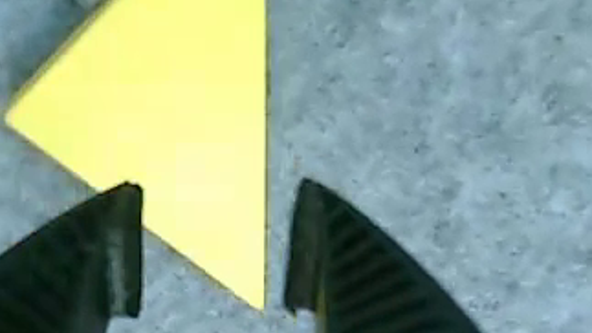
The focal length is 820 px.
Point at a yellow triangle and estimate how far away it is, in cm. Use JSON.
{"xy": [176, 57], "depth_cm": 15.2}
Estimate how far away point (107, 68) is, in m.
0.153
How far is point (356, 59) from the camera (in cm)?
16.1
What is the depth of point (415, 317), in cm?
9.6
